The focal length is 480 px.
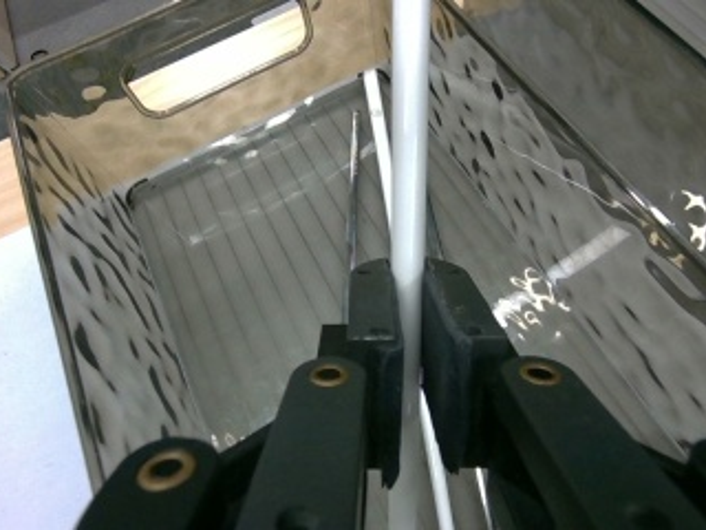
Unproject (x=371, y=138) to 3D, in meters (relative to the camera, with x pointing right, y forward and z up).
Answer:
(0.009, 0.234, 0.062)

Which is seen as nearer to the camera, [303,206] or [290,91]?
[303,206]

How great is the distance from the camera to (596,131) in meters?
0.193

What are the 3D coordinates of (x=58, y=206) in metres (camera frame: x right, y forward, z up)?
(-0.101, 0.166, 0.020)

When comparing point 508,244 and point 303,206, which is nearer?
point 508,244

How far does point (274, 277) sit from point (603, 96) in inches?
5.95

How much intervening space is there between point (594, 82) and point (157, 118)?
18.8cm

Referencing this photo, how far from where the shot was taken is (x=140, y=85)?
0.676ft

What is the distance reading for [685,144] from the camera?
0.154m

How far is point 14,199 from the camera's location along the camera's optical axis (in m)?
0.283

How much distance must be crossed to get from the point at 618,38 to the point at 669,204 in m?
0.062

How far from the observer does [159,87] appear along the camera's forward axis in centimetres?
21.1

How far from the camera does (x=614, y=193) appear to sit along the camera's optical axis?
0.128m

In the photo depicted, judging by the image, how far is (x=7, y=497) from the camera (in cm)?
18.9

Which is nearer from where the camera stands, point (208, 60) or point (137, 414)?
point (137, 414)

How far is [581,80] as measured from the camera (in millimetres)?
188

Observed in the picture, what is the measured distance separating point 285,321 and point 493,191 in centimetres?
10.2

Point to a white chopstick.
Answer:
(407, 144)

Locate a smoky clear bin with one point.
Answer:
(76, 266)
